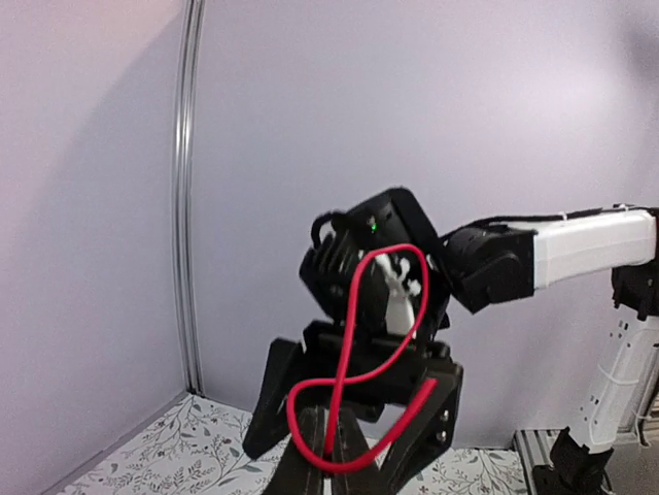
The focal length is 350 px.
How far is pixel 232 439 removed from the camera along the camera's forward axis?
1.871ft

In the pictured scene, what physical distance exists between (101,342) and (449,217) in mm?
648

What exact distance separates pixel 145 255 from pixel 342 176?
408 millimetres

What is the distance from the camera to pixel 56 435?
395mm

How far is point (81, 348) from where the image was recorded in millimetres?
472

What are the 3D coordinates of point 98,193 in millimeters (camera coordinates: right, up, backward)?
(-383, 83, -501)

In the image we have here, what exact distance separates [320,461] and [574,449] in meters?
0.48

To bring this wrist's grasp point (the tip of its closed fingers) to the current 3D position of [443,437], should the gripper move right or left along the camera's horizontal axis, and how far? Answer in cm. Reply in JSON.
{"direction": "right", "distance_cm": 6.8}

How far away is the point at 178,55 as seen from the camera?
638 millimetres

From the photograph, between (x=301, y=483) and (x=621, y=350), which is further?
(x=621, y=350)

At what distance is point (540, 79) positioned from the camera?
0.50m

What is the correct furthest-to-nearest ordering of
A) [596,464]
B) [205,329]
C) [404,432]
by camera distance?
1. [205,329]
2. [596,464]
3. [404,432]

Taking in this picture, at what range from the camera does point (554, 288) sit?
1.752 ft

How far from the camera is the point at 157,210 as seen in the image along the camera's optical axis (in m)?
0.65

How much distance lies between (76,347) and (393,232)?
0.53 metres

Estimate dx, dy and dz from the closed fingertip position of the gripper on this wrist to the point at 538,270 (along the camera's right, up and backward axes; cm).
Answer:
(17.7, 2.8, -16.5)

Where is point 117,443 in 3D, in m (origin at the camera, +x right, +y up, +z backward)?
(-0.397, -0.382, -0.512)

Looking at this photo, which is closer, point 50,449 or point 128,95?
point 50,449

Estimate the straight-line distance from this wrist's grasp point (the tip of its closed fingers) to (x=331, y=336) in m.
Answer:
0.14

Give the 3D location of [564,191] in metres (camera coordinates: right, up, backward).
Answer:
(0.416, 0.090, -0.513)

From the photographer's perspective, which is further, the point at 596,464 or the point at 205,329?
the point at 205,329

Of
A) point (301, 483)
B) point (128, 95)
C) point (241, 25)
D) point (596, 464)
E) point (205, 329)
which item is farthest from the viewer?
point (205, 329)

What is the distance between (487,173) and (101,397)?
0.79 meters

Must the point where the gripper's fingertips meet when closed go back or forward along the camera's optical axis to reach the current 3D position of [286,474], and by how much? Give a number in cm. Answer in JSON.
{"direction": "back", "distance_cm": 3.4}

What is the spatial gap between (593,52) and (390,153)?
456 millimetres

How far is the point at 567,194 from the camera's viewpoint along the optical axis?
1.681 feet

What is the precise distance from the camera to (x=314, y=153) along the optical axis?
2.050ft
